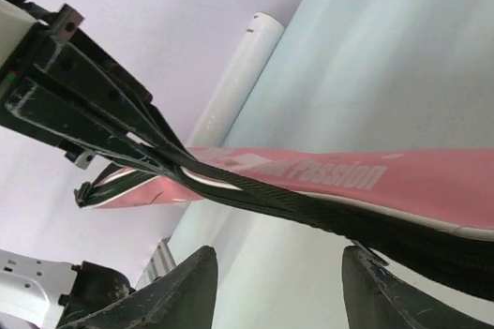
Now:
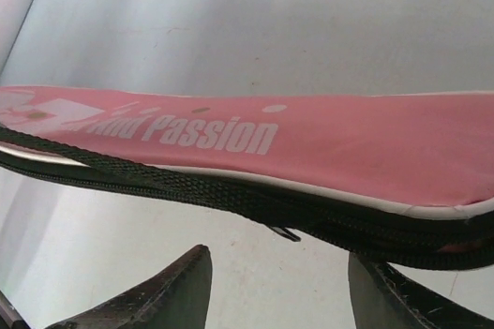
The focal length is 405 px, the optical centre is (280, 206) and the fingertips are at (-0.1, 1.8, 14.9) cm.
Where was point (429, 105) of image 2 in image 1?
out of view
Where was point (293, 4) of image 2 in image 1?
[458, 77]
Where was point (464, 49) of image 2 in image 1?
out of view
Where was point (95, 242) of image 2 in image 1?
[268, 272]
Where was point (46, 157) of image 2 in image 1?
[218, 183]
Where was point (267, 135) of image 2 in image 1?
[376, 175]
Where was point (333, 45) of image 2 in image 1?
[491, 112]
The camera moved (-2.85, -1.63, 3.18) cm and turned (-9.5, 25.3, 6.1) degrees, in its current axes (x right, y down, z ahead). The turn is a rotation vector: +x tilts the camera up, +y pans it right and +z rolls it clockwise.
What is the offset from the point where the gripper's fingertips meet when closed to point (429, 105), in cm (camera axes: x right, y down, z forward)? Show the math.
Match in image 1: out of view, so can't triangulate
Depth by eye ≈ 13.3 cm
Right of the camera = (x - centre x) · depth / focal length = (429 - 280) · 13.3 / 405 = 4.9 cm
Down from the camera = (y - centre y) · depth / focal length = (105 - 206) · 13.3 / 405 = -3.3 cm
From the fingertips = (right, down, depth) - fingertips = (4.9, -3.3, 13.3) - (-0.1, 1.8, 14.9) = (5.0, -5.1, -1.6) cm
Between the fingers? no
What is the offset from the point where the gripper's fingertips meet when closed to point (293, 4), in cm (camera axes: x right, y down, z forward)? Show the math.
Match in image 1: (458, 77)
Lens distortion: small
Corrected for the turn = (458, 77) rotated by (9.5, -25.3, -6.1) degrees = (256, 3)
Shift in x = 256 - 293 = -37 px
Pixels from centre = 256 - 280 = -24 px
Depth = (focal length · move right - pixels from centre · move ahead) / shift = (405 · (-2.85) - (-24) · 3.18) / (-37) = (-1154.25 - (-76.32)) / (-37) = -1077.93 / (-37) = 29.1 cm
Right of the camera ≈ 1.0 cm
Down from the camera ≈ -14.7 cm
From the fingertips = (right, down, depth) - fingertips = (1.0, -14.7, 29.1) - (-0.1, 1.8, 14.9) = (1.1, -16.5, 14.2) cm
Between the fingers? no
